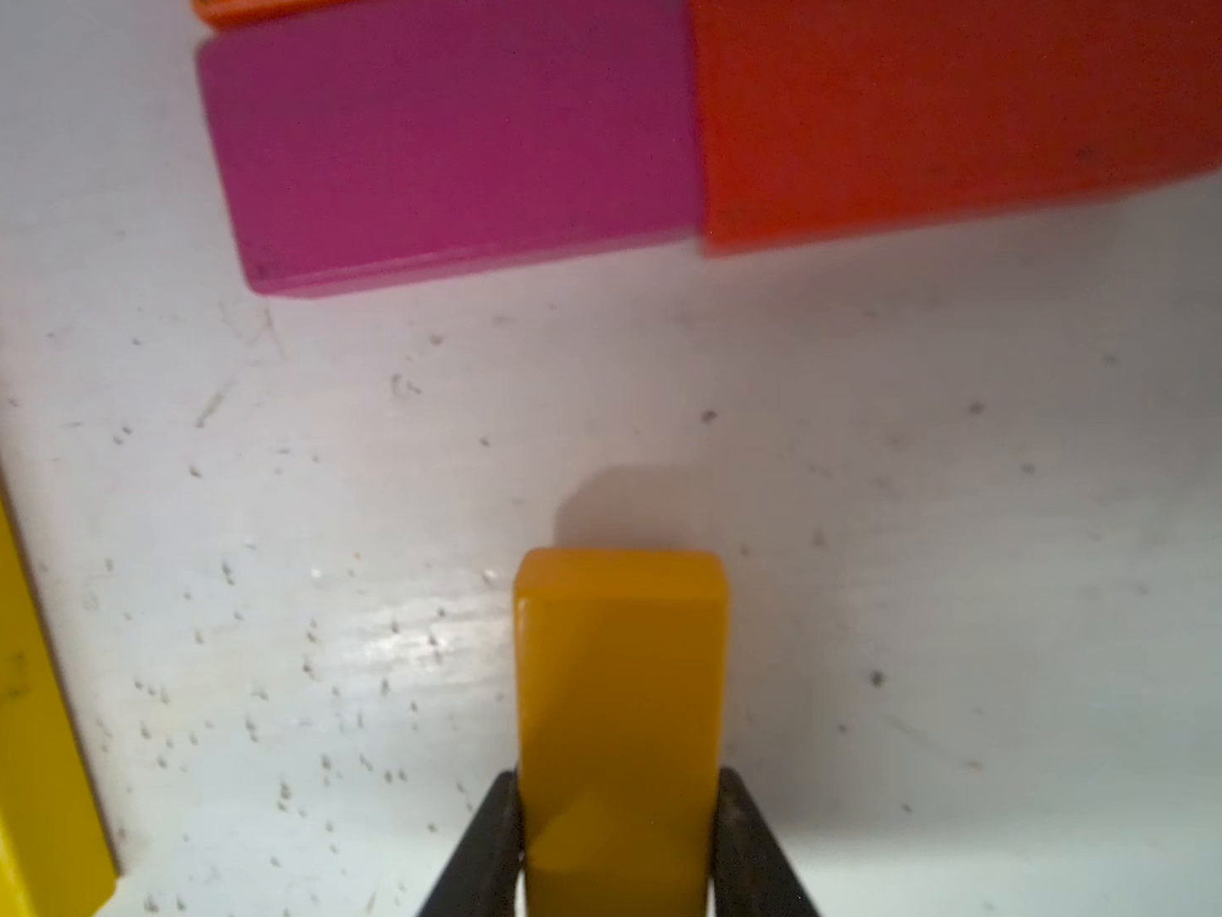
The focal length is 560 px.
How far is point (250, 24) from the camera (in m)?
0.070
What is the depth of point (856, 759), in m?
0.098
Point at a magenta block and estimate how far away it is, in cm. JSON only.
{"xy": [458, 124], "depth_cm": 7.0}
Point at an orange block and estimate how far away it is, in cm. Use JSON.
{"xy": [893, 103], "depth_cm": 6.5}
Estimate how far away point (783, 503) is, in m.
0.089
